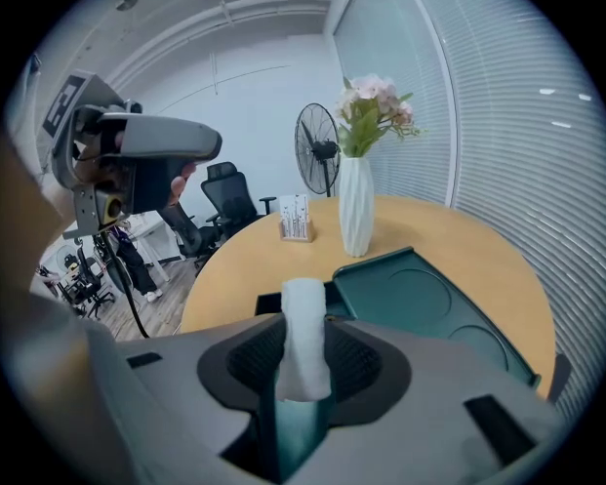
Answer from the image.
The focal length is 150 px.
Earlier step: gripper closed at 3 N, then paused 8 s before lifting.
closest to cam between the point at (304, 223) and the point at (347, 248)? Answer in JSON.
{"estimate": "point at (347, 248)"}
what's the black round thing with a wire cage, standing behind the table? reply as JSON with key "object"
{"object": "fan"}
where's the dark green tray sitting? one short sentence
The dark green tray is on the round wooden table.
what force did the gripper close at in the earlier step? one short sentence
The gripper closed at 3 N.
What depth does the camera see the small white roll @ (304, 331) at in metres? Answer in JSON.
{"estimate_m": 0.102}
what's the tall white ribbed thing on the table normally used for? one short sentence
It's normally used for holding flowers.
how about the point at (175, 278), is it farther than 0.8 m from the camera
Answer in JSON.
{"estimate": true}
